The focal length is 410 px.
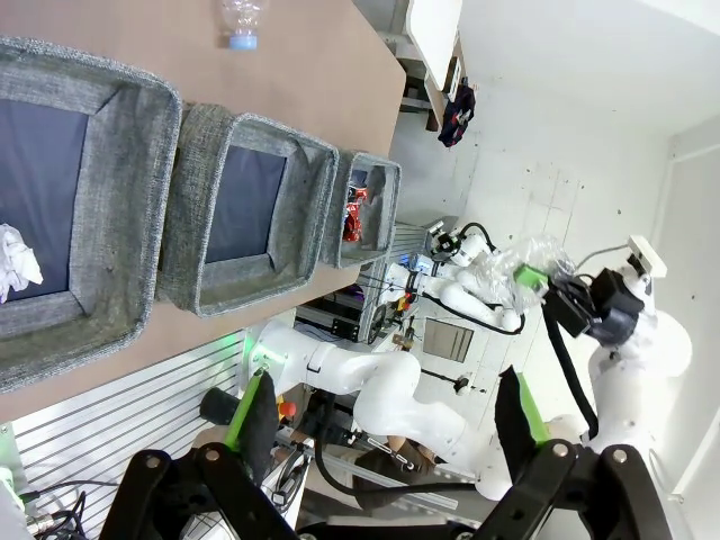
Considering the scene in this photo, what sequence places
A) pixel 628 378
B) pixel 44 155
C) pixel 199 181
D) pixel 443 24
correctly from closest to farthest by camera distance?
pixel 44 155
pixel 199 181
pixel 628 378
pixel 443 24

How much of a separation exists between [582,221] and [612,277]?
145.49 inches

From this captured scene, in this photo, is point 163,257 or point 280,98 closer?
point 163,257

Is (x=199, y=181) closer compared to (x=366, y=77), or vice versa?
(x=199, y=181)

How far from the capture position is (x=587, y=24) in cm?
200.5

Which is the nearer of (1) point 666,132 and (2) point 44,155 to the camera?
(2) point 44,155

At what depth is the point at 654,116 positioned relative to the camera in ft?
9.53

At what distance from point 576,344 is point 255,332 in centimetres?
356.6

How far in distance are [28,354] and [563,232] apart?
13.523 ft

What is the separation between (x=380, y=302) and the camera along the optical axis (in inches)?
85.51

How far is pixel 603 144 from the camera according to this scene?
11.355 ft

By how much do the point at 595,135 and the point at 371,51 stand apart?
3682mm

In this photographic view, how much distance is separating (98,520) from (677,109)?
4.21m

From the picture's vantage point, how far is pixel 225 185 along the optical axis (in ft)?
1.62

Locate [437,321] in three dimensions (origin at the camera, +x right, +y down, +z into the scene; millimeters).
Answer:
(583, 356, 3162)

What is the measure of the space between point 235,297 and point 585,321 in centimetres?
43.7

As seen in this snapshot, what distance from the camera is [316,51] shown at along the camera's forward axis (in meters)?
0.59

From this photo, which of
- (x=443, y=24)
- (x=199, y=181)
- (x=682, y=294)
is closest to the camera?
(x=199, y=181)

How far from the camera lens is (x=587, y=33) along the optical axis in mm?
2120

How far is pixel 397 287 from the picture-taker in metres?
2.20

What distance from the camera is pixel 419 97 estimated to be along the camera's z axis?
299.2 cm

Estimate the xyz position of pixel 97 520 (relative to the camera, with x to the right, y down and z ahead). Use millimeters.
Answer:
(-490, 450, 538)

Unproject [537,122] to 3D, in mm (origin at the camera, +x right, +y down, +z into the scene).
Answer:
(1750, -1546, 3650)
